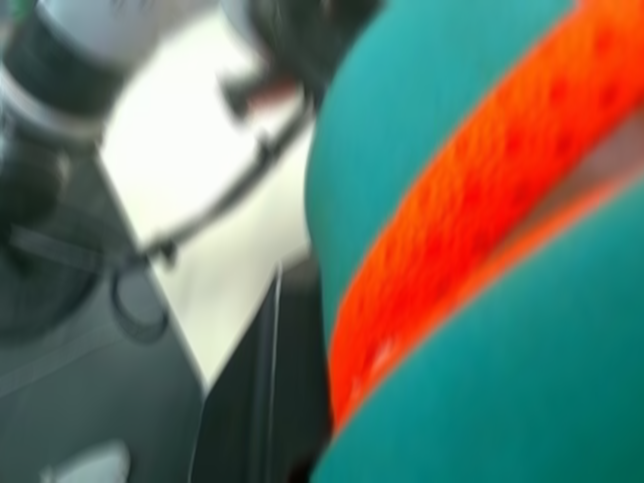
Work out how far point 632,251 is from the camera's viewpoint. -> 50 mm
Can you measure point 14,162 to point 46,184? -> 17 mm
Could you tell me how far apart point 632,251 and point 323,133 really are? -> 36 mm
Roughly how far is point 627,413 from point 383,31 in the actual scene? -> 46 mm
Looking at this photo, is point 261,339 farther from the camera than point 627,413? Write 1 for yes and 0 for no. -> 1
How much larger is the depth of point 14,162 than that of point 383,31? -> 194 mm
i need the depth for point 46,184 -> 271 mm
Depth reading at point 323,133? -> 70 mm
